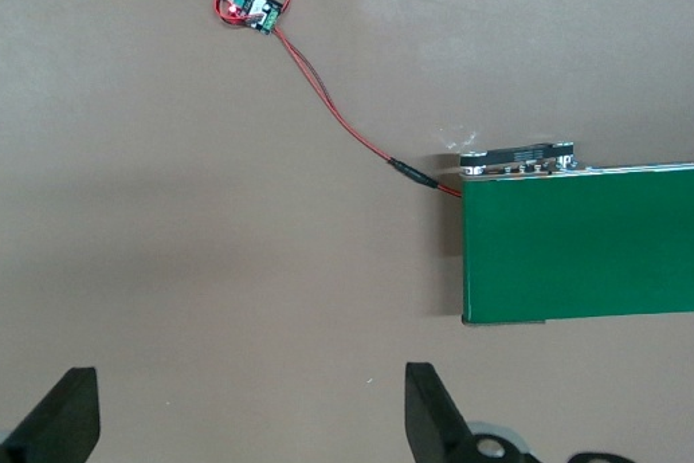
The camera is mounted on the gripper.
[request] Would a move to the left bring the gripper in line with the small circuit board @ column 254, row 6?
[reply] Yes.
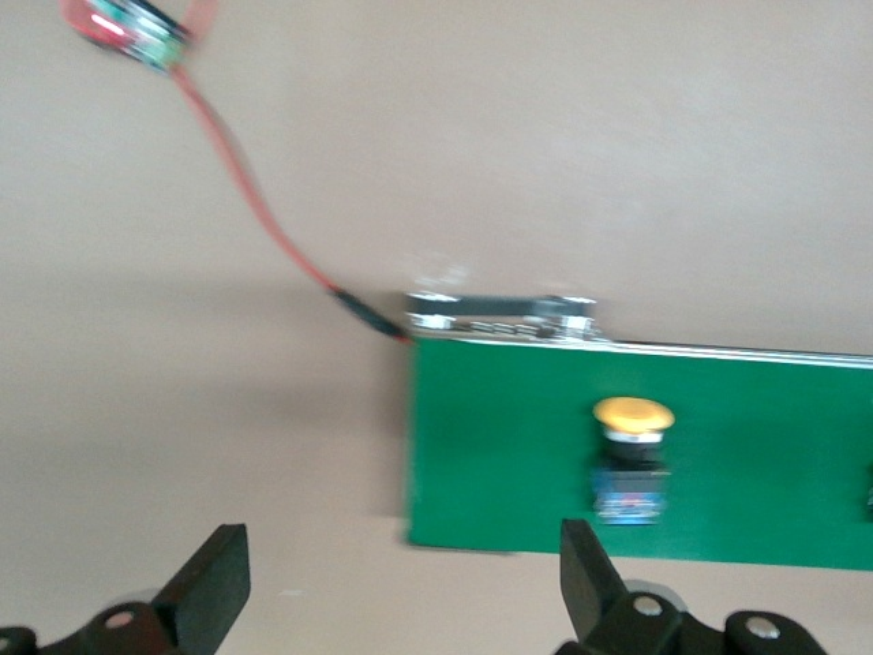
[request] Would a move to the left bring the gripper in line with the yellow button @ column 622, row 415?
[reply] No.
